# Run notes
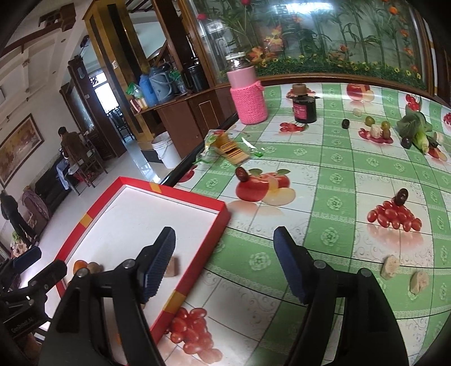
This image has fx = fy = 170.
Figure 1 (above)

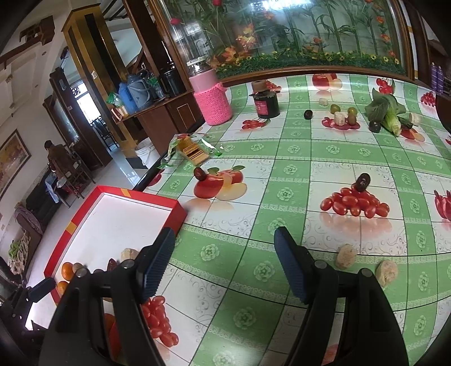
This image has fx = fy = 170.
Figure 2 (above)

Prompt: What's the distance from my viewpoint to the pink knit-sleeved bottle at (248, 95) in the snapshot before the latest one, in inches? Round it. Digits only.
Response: 14

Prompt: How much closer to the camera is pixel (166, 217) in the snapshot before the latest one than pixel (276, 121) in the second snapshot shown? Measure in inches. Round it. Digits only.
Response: 5

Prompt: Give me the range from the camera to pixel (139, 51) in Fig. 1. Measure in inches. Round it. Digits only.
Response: 56

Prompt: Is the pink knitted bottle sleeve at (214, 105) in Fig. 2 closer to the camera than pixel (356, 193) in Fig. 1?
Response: no

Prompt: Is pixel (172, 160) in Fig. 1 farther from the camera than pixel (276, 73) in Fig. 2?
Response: yes

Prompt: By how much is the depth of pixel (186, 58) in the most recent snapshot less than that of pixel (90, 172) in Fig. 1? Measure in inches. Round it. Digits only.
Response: 57

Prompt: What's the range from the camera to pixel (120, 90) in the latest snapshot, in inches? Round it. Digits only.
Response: 51

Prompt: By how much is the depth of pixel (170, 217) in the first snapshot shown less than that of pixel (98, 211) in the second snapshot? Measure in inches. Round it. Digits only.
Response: 2

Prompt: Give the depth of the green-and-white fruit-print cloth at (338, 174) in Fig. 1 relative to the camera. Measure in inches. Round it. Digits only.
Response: 8

